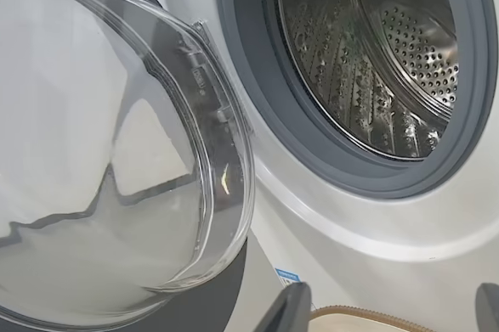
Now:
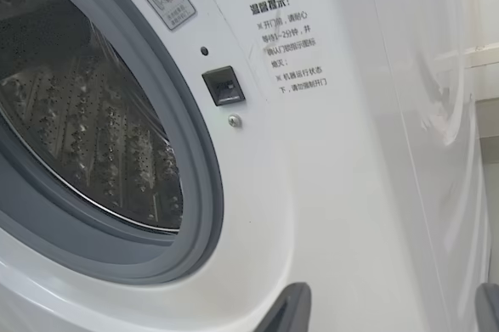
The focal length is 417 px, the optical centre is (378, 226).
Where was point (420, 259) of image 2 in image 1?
out of view
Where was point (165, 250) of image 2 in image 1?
[405, 170]
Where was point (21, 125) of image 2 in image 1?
[296, 52]
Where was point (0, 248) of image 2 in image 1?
[265, 154]
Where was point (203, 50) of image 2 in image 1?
out of view
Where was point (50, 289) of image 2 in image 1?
[294, 192]
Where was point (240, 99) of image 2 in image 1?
out of view
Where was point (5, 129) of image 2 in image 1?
[286, 54]
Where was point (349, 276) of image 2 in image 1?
out of view
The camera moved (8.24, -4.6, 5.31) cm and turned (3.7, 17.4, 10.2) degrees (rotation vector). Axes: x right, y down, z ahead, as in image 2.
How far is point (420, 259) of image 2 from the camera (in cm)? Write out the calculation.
Same point in image 1: out of view, so can't triangulate
Estimated depth ≈ 29.0 cm
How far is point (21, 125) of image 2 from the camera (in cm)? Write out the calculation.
Same point in image 1: (296, 52)
Lens distortion: too large to triangulate
Estimated depth ≈ 42.2 cm
